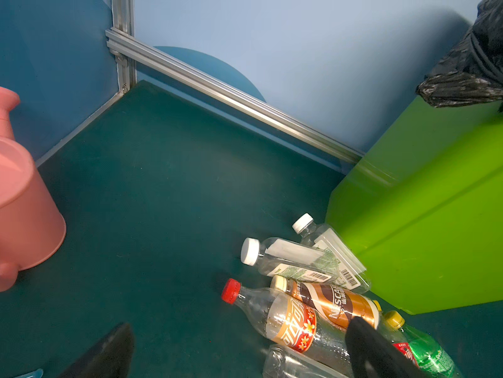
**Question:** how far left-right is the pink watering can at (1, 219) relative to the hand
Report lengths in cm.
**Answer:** 21.4 to the left

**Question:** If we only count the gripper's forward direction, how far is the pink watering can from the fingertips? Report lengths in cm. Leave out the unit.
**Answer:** 10.8

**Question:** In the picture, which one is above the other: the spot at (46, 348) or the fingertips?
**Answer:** the fingertips

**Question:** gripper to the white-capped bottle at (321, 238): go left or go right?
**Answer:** right

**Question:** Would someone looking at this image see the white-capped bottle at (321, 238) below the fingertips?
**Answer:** no

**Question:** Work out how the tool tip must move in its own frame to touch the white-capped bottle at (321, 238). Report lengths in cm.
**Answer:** 15.1 to the right, 12.4 down, 23.8 forward

